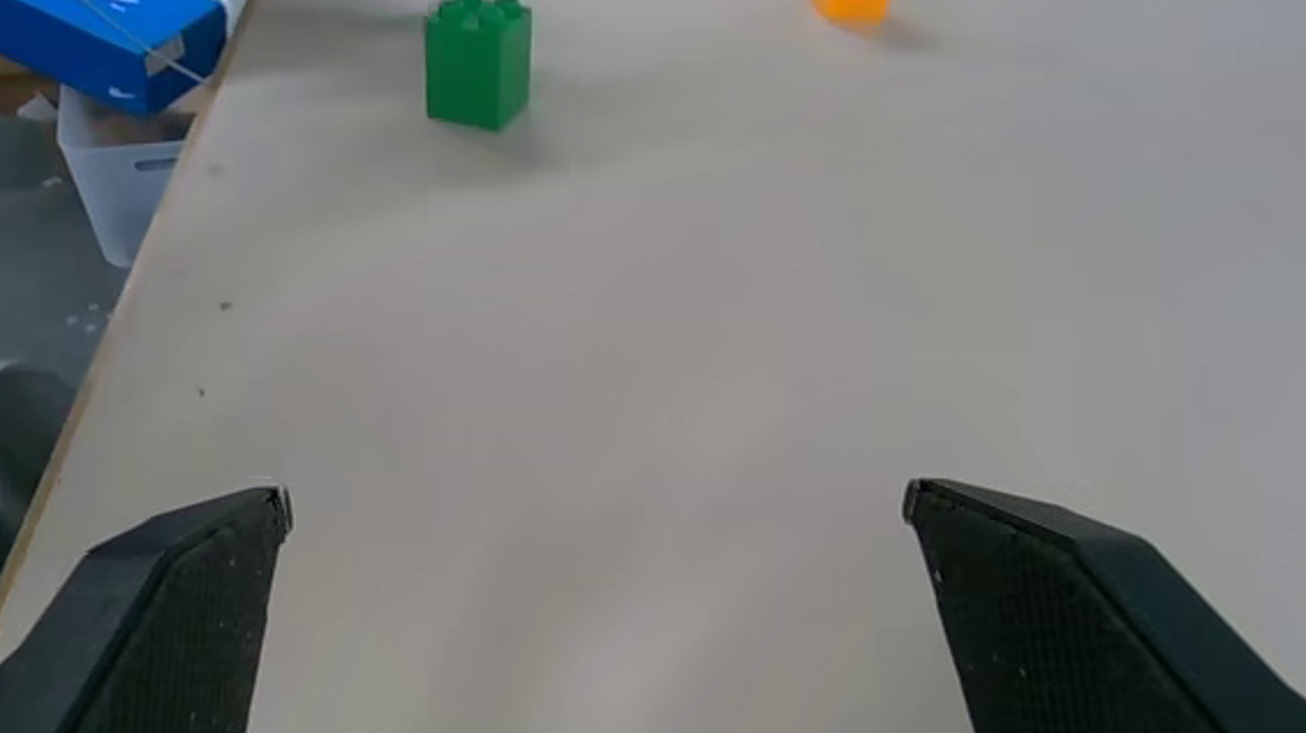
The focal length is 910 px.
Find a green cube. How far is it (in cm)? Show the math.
Position in the image: (477, 56)
Edge pixels: (427, 55), (531, 62)
Size in pixels = sqrt((531 - 427)**2 + (62 - 55)**2) = 104 px
True size ~ 3.9 cm
Distance = focal length * true size / size in pixels = 910 * 3.9 / 104 = 34.1 cm
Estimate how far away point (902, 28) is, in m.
0.448
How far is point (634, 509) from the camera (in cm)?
20.6
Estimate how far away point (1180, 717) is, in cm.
6.1
